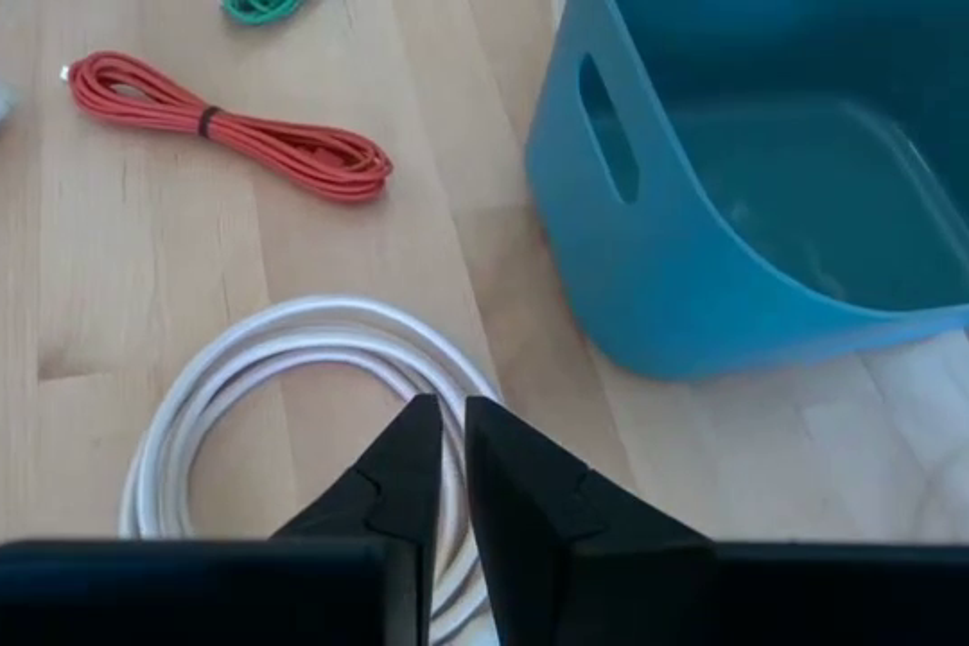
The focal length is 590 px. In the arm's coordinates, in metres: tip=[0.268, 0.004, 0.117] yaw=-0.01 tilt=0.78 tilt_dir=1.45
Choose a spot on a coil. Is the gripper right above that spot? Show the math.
Coil: at (191, 431)
Where the gripper would land: (391, 502)
Gap right in the picture ~ -0.077 m
Gap up in the picture ~ 0.022 m
Picture right, in the arm's axes = (cos(yaw), sin(yaw)) = (cos(-0.01), sin(-0.01)) = (1.000, -0.010)
Picture up, in the arm's axes = (-sin(yaw), cos(yaw)) = (0.010, 1.000)
Move = gap right * picture right + gap up * picture up = -0.077 * (1.000, -0.010) + 0.022 * (0.010, 1.000) = (-0.077, 0.023) m
Goal = tip + move = (0.268, 0.004) + (-0.077, 0.023) = (0.191, 0.027) m
Distance to move = sqrt((-0.077)**2 + 0.023**2) = 0.080 m
Lined up (within 0.02 m)? 0.080 >= 0.02, so no
